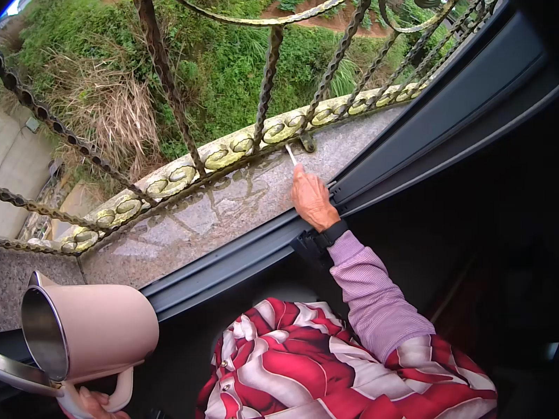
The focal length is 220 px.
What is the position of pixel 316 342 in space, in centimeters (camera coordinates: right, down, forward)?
(4.8, 16.3, 22.5)

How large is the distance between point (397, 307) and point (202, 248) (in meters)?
0.361

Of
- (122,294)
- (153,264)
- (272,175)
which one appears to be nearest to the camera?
(122,294)

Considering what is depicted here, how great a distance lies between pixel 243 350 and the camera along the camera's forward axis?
27.1cm

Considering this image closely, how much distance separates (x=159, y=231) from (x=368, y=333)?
0.424 m

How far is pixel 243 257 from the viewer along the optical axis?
0.387 metres

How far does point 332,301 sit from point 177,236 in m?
0.363

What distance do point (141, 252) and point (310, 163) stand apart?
43.0 cm

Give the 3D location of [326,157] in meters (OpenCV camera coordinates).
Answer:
(0.117, -0.129, 0.509)

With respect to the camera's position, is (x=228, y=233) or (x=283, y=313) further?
(x=228, y=233)

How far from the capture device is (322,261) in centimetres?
34.7

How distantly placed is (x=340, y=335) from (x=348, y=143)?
1.487 ft

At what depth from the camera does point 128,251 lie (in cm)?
36.8

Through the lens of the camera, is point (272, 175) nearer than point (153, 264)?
No

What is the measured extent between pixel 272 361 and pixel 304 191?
0.865 ft

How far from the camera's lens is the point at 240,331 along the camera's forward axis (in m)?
0.334

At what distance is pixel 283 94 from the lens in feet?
12.267

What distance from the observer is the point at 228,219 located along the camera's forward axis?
0.429 m

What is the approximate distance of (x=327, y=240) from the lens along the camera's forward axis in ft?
1.081

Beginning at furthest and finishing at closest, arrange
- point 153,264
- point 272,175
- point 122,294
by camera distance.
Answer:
point 272,175 → point 153,264 → point 122,294

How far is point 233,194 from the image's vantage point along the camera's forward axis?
0.441 metres

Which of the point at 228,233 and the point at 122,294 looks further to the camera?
the point at 228,233

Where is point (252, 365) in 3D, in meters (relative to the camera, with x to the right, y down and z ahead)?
(-0.031, 0.199, 0.220)
